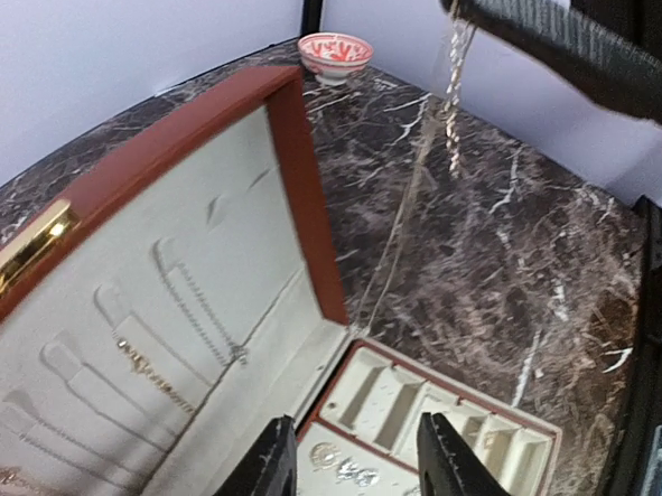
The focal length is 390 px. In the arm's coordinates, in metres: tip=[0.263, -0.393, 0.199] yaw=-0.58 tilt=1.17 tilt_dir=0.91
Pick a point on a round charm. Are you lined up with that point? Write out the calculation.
Round charm: at (325, 454)
Going straight down, the gripper lands at: (321, 476)
Error right in the picture: about 0.002 m
Error up in the picture: about 0.013 m
Picture right, in the arm's axes = (cos(yaw), sin(yaw)) = (cos(-0.58), sin(-0.58)) = (0.836, -0.548)
Picture up, in the arm's axes = (-sin(yaw), cos(yaw)) = (0.548, 0.836)
Move = error right * picture right + error up * picture up = 0.002 * (0.836, -0.548) + 0.013 * (0.548, 0.836) = (0.009, 0.010) m
Target = tip + move = (0.263, -0.393) + (0.009, 0.010) = (0.272, -0.383) m
Length of the move = sqrt(0.009^2 + 0.010^2) = 0.013 m
Lined up (within 0.02 m)? 0.013 < 0.02, so yes
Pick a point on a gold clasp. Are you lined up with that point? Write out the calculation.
Gold clasp: at (56, 222)
Going straight down, the gripper lands at: (321, 476)
Error right in the picture: about -0.077 m
Error up in the picture: about 0.027 m
Picture right, in the arm's axes = (cos(yaw), sin(yaw)) = (cos(-0.58), sin(-0.58)) = (0.836, -0.548)
Picture up, in the arm's axes = (-sin(yaw), cos(yaw)) = (0.548, 0.836)
Move = error right * picture right + error up * picture up = -0.077 * (0.836, -0.548) + 0.027 * (0.548, 0.836) = (-0.050, 0.065) m
Target = tip + move = (0.263, -0.393) + (-0.050, 0.065) = (0.213, -0.328) m
Length of the move = sqrt((-0.050)^2 + 0.065^2) = 0.082 m
Lined up (within 0.02 m)? 0.082 >= 0.02, so no
